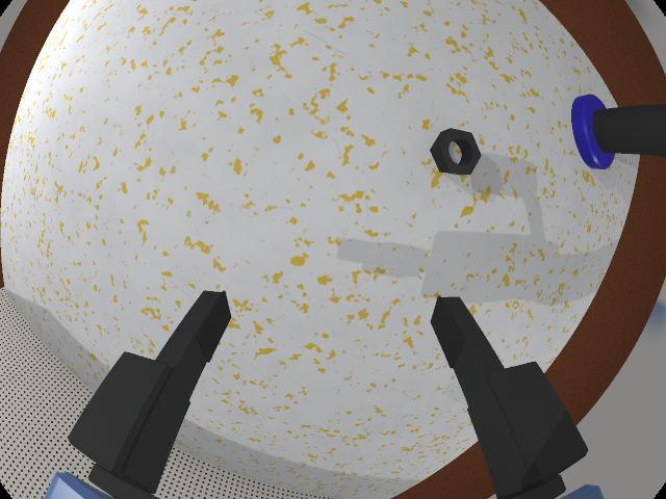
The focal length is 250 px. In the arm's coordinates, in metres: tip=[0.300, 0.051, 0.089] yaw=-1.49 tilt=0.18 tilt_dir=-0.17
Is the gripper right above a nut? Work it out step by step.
Nut: at (465, 149)
Where the gripper would land: (327, 253)
Gap right in the image ≈ 0.103 m
Gap up in the image ≈ 0.085 m
Image right, in the arm's axes = (cos(yaw), sin(yaw)) = (cos(-1.49), sin(-1.49)) = (0.081, -0.997)
Image up, in the arm's axes = (-sin(yaw), cos(yaw)) = (0.997, 0.081)
Move = gap right * image right + gap up * image up = 0.103 * (0.081, -0.997) + 0.085 * (0.997, 0.081) = (0.093, -0.096) m
New position = tip + move = (0.300, 0.051) + (0.093, -0.096) = (0.393, -0.045) m
Distance to move = sqrt(0.093^2 + (-0.096)^2) = 0.134 m
Lined up (within 0.02 m)? 0.134 >= 0.02, so no
